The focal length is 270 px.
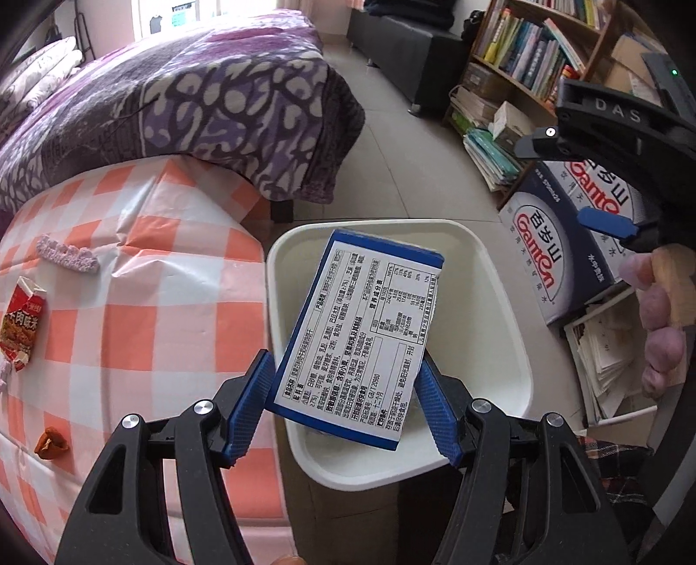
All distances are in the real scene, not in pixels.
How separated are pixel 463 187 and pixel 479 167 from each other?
0.302 ft

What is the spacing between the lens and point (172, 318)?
19.0cm

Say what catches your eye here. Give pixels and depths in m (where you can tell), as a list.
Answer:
- purple knitted strip (67, 257)
- blue-and-white printed box (365, 339): 0.110 m
- checked table (130, 326): 0.177 m
- red snack wrapper (21, 321)
- white bin (500, 304): 0.244 m

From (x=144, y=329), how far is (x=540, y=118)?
1.105 meters

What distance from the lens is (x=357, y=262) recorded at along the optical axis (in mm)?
123

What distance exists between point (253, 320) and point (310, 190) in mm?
285

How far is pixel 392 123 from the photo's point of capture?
0.880 metres

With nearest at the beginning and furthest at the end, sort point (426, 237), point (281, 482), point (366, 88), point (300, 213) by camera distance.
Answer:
point (281, 482), point (426, 237), point (300, 213), point (366, 88)

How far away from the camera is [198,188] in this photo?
284 millimetres

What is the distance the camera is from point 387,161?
2.449ft

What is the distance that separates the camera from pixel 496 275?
0.254m

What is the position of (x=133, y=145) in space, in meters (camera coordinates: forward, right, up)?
(0.274, -0.324, 0.221)

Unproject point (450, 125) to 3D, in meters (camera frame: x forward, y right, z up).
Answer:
(0.914, 0.456, 0.687)

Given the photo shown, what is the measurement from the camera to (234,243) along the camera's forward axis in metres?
0.264

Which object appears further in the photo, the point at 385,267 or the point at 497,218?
the point at 497,218

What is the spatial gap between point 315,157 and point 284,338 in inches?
11.76

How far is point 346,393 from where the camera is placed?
0.334 feet

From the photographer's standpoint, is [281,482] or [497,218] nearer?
[281,482]
